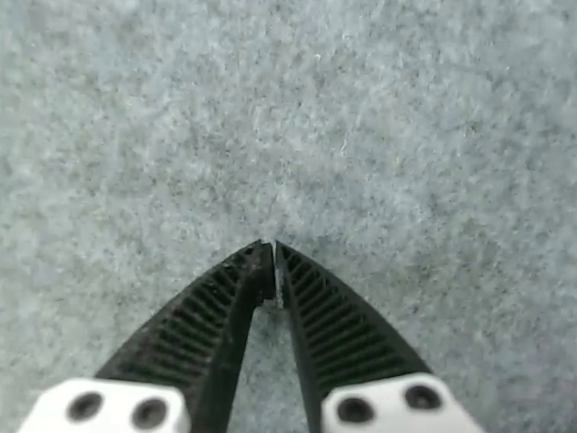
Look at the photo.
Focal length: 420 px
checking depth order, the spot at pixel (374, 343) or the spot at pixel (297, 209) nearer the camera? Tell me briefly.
Should be the spot at pixel (374, 343).
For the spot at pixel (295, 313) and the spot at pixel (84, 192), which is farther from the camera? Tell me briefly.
The farther one is the spot at pixel (84, 192).
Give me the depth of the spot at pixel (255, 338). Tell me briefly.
0.133 m, roughly.
